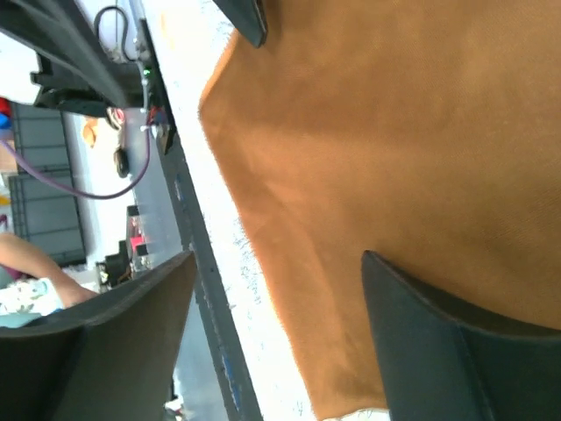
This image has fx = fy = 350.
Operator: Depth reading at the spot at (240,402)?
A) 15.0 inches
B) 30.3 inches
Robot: A
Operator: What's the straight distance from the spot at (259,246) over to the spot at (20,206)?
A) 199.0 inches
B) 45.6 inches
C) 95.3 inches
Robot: C
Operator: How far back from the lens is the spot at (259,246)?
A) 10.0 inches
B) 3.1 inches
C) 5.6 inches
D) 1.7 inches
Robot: A
